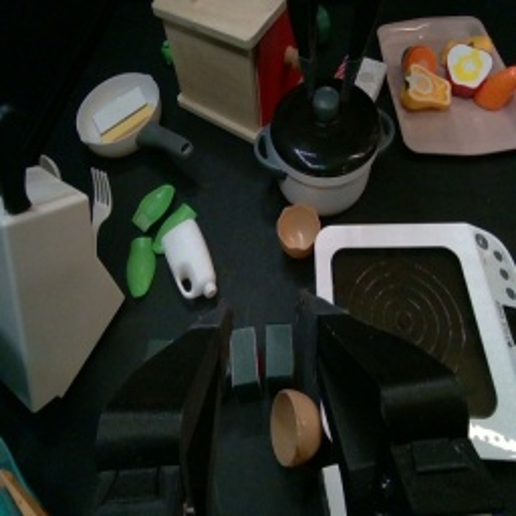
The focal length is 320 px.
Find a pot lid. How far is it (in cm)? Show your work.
Location: (323, 136)
Opposite edges: (271, 138), (378, 120)
Size in the image = √((378 - 271)² + (138 - 120)²) = 109 px
Real size ≈ 10.1 cm
Depth = focal length · real size / size in the image = 320 · 10.1 / 109 = 29.7 cm
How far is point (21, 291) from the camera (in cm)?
22.3
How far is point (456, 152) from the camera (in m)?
0.349
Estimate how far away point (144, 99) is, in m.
0.406
